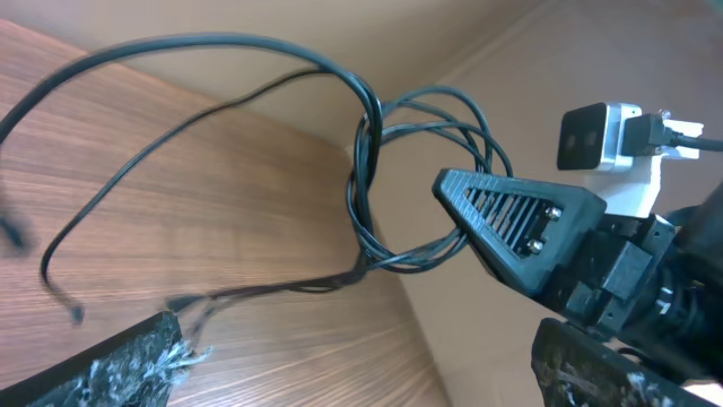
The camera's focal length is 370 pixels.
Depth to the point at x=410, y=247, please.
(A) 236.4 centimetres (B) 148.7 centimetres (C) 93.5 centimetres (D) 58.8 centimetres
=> (C)
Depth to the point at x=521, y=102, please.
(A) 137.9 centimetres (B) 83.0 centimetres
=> (B)
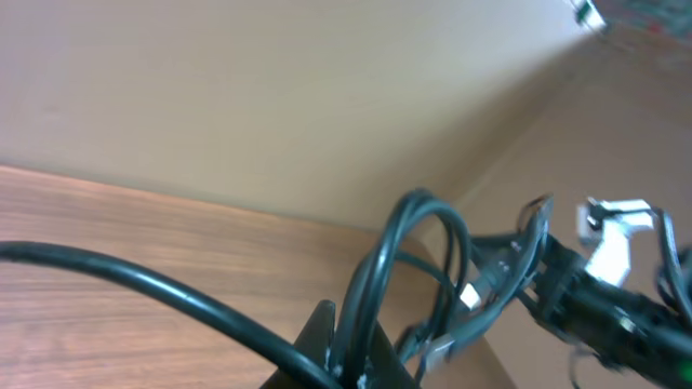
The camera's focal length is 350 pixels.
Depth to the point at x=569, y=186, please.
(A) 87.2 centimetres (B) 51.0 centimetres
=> (A)
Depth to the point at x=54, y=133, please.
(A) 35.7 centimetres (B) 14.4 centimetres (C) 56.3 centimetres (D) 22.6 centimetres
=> (C)
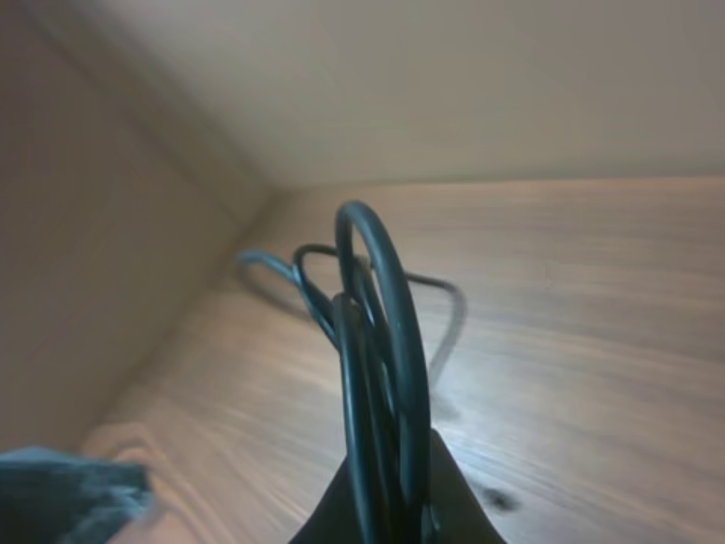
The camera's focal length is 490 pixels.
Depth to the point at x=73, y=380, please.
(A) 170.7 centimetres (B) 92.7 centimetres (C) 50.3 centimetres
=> (B)
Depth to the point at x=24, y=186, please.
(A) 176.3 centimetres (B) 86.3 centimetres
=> (B)
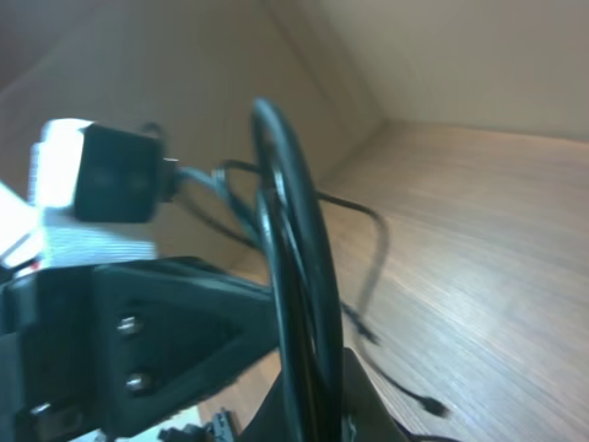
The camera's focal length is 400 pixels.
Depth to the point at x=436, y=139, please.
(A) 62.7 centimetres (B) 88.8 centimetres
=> (B)
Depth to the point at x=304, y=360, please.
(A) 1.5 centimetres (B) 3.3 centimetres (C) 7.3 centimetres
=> (C)
